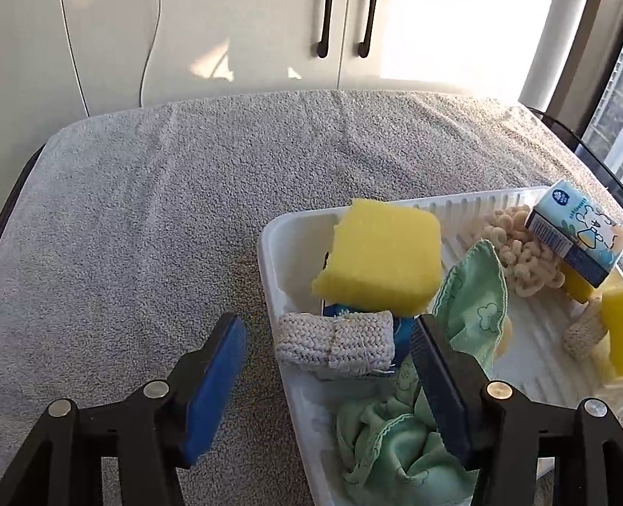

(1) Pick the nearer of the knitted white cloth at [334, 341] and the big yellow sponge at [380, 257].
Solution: The knitted white cloth.
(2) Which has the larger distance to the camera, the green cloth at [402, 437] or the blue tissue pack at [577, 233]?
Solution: The blue tissue pack.
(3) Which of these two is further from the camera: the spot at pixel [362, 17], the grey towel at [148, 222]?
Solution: The spot at pixel [362, 17].
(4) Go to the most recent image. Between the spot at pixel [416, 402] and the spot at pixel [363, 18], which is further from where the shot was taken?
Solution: The spot at pixel [363, 18].
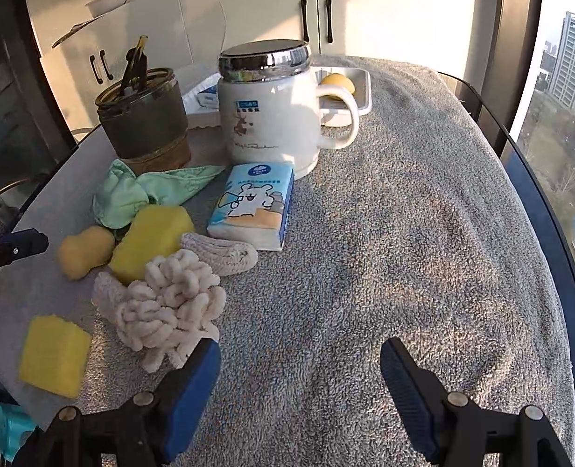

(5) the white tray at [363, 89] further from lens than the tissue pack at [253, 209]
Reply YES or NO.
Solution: YES.
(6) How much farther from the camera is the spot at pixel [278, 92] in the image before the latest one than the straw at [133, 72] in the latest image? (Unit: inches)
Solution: 6.3 inches.
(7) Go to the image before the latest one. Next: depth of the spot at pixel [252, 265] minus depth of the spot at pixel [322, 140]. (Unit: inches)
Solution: -3.7 inches.
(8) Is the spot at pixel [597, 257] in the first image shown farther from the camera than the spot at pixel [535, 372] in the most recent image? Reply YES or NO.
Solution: YES.
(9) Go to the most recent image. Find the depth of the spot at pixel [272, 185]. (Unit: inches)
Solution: 8.4 inches.
